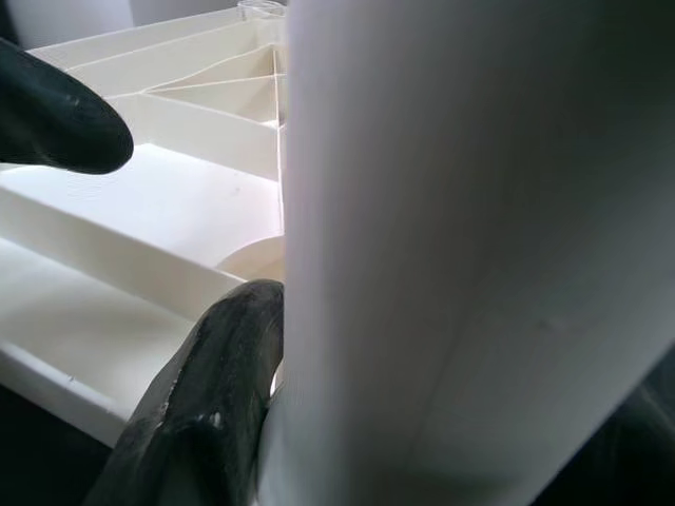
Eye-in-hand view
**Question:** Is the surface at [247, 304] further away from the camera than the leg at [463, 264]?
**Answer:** Yep.

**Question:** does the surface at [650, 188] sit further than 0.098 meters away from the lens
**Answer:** Nope.

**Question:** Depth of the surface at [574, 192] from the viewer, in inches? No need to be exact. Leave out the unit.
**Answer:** 2

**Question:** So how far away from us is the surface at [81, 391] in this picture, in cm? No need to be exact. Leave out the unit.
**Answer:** 10

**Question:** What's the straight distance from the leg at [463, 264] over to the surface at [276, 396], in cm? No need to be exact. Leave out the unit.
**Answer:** 4

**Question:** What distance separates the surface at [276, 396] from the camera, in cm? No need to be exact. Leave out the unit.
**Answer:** 7

